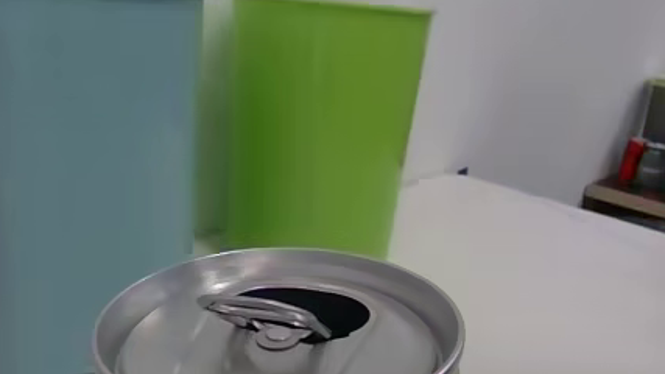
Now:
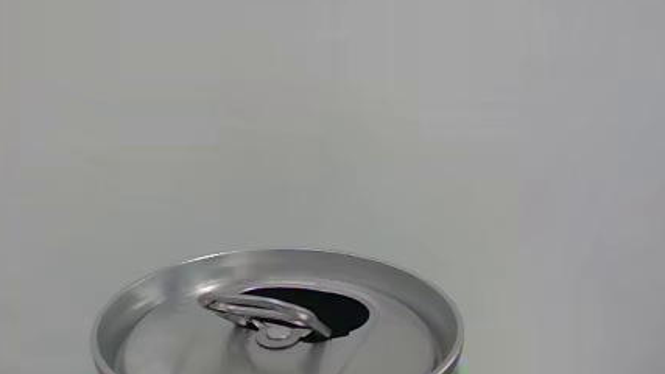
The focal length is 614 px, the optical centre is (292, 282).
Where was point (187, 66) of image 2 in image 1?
out of view
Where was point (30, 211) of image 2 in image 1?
out of view
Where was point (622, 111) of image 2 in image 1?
out of view
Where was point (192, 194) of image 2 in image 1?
out of view
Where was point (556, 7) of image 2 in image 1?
out of view
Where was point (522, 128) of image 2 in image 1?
out of view
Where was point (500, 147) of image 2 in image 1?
out of view
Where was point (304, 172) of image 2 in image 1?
out of view
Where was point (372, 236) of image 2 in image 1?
out of view
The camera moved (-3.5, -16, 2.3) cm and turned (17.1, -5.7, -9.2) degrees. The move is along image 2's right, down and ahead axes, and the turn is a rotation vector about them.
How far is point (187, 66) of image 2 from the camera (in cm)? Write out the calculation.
In image 1: out of view, so can't triangulate
Depth: about 37.9 cm
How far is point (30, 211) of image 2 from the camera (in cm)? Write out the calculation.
In image 1: out of view, so can't triangulate
Depth: about 34.6 cm
